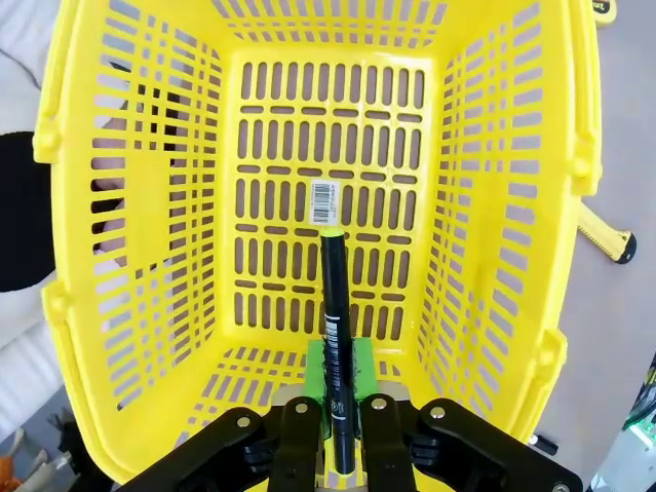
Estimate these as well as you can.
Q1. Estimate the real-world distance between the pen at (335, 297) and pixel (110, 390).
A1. 16.9 centimeters.

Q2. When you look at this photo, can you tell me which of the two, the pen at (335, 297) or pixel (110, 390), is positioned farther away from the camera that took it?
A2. Pixel (110, 390).

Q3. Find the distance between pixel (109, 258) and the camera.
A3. 19.4 centimeters.

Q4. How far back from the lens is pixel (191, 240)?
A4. 28.5 centimeters.

